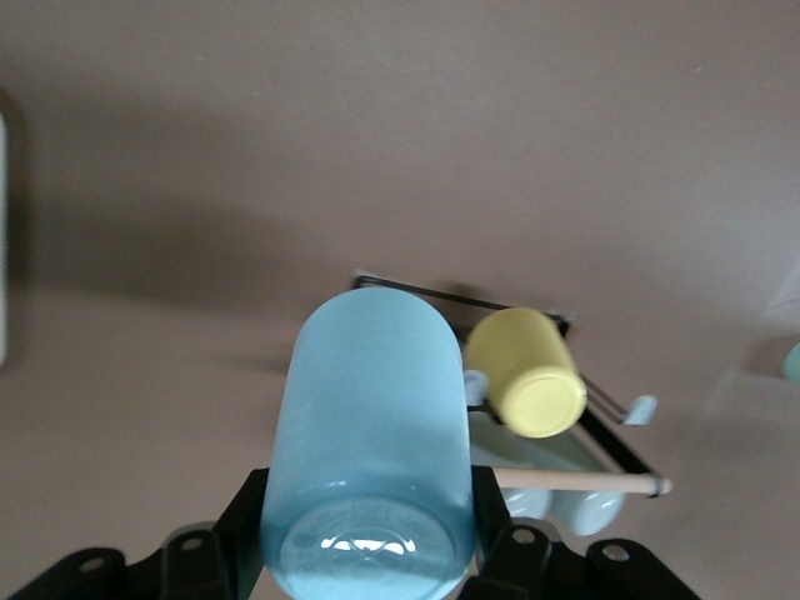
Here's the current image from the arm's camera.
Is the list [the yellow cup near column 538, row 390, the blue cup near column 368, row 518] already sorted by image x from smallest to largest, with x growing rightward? No
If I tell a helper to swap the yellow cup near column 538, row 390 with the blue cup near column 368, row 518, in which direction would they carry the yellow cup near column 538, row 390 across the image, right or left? Left
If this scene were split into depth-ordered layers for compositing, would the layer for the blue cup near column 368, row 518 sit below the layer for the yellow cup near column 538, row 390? No
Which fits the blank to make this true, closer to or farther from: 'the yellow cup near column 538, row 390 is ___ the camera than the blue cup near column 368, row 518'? Farther from
